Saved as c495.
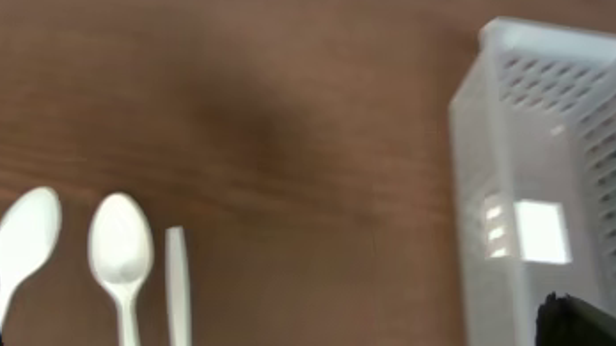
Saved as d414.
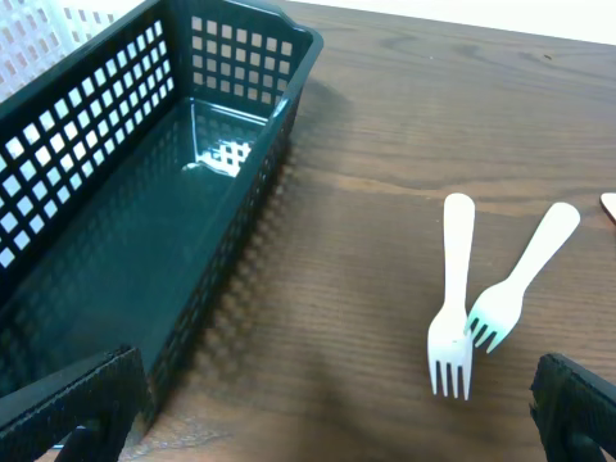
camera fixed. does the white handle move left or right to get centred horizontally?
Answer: left
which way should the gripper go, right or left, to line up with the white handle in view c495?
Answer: left
